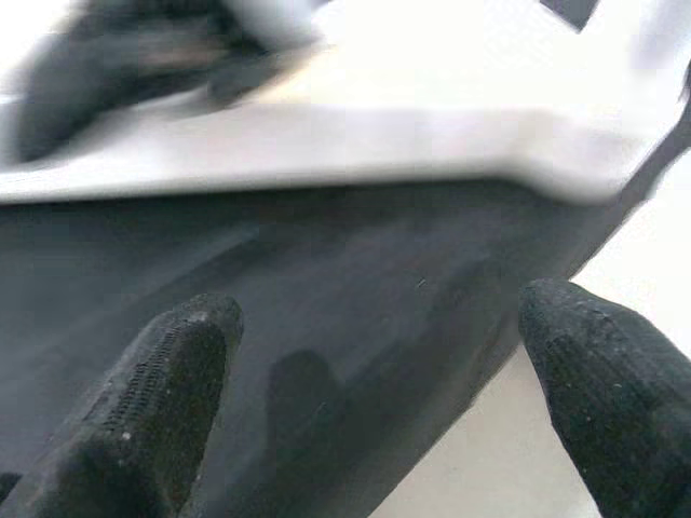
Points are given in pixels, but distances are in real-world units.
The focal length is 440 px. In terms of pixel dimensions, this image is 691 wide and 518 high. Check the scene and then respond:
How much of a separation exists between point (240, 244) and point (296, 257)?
0.086 ft

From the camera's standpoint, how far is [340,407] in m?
0.172

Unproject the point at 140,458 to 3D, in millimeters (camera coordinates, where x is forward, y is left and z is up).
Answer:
(60, 29, -28)

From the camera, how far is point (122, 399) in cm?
6.2

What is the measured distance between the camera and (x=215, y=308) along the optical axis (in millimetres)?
89

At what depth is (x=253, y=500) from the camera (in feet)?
0.487

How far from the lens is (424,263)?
21.6cm

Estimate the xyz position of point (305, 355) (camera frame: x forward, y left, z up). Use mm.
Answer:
(178, 18, -39)

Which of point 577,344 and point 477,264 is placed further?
point 477,264

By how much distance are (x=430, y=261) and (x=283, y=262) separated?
2.83 inches

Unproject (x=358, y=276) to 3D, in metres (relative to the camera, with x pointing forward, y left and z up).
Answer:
(0.203, -0.004, -0.008)

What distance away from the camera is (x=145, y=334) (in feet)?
0.247

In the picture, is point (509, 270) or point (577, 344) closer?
point (577, 344)

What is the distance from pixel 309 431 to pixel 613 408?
0.119 m

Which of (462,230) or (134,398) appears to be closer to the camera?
(134,398)

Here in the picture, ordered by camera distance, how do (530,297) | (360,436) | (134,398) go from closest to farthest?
(134,398)
(530,297)
(360,436)

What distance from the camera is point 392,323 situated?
19.4 centimetres

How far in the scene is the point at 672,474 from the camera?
0.198ft

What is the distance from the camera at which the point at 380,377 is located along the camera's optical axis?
0.182 meters

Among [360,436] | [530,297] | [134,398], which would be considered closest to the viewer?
[134,398]

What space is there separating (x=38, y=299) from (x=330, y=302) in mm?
119
